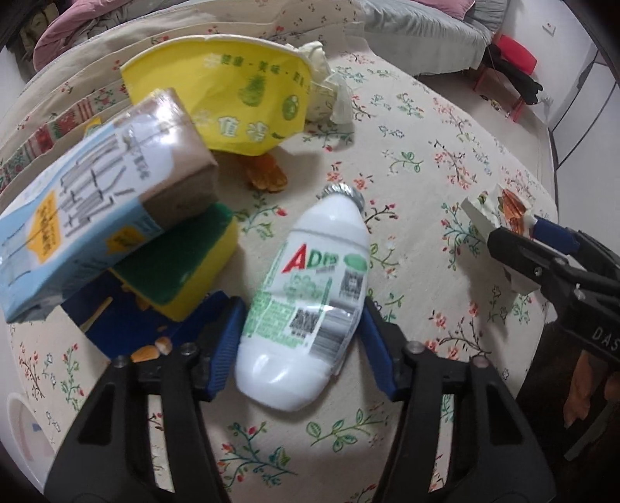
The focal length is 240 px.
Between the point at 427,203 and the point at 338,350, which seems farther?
the point at 427,203

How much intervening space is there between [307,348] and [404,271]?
0.262 feet

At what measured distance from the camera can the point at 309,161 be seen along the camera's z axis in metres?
0.166

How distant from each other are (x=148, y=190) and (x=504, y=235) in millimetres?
162

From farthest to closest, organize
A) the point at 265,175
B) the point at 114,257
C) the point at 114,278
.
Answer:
the point at 265,175 → the point at 114,278 → the point at 114,257

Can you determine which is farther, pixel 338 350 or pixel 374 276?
pixel 374 276

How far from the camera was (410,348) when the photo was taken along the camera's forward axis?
7.4 centimetres

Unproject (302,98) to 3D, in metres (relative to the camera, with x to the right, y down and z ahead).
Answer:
(0.002, -0.090, 0.128)

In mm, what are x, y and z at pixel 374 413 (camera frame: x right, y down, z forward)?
(40, 92, 100)

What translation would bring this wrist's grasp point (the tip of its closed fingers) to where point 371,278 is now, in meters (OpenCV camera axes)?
(0.042, -0.015, 0.001)

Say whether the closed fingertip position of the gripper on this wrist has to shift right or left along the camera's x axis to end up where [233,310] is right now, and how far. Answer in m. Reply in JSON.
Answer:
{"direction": "left", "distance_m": 0.030}

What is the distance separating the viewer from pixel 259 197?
0.151m

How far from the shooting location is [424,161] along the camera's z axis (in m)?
0.173

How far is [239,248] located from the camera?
13.5 centimetres

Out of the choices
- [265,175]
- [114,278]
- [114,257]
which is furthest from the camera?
[265,175]

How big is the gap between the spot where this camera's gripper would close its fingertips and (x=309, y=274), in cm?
3.3

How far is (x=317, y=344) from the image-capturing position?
0.293 feet

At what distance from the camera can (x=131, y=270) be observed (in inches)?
3.27

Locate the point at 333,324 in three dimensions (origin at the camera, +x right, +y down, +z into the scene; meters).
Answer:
(0.014, 0.034, 0.095)

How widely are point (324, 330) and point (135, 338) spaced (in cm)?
8.9

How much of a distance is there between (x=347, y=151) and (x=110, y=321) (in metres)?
0.192

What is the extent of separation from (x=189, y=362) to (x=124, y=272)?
4.9 centimetres

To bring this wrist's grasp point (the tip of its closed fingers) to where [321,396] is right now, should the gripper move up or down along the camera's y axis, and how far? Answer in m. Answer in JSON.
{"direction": "down", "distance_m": 0.044}

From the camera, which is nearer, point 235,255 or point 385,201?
point 235,255

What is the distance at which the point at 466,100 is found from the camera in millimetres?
878

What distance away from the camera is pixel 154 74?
0.094 metres

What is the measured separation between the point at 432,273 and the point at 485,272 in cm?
5.2
